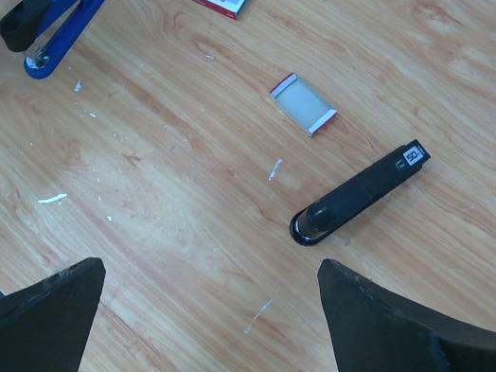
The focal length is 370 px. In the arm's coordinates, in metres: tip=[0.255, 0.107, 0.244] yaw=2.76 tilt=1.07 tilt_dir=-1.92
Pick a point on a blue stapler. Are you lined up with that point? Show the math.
Blue stapler: pixel (35, 14)
Going straight down, the gripper lands at: (231, 285)
Offset right in the picture ≈ -0.207 m
Offset up in the picture ≈ 0.281 m
Picture right, in the arm's axes = (cos(yaw), sin(yaw)) = (cos(2.76), sin(2.76)) = (-0.928, 0.372)
Picture up, in the arm's axes = (-sin(yaw), cos(yaw)) = (-0.372, -0.928)
Move = offset right × picture right + offset up × picture up = -0.207 × (-0.928, 0.372) + 0.281 × (-0.372, -0.928) = (0.088, -0.338) m
Target = tip + move = (0.255, 0.107) + (0.088, -0.338) = (0.343, -0.231) m
Length of the move = √(0.088² + (-0.338)²) = 0.349 m
Lined up (within 0.02 m)? 0.349 ≥ 0.02, so no
